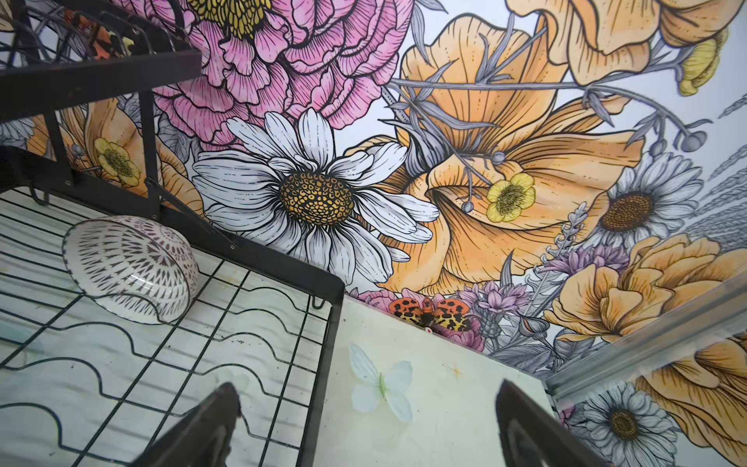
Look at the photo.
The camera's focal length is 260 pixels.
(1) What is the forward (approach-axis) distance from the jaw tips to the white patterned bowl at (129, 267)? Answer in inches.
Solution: 7.5 inches forward.
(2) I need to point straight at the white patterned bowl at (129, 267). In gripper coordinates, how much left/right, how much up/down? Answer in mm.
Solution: 257 millimeters to the left / 59 millimeters down.
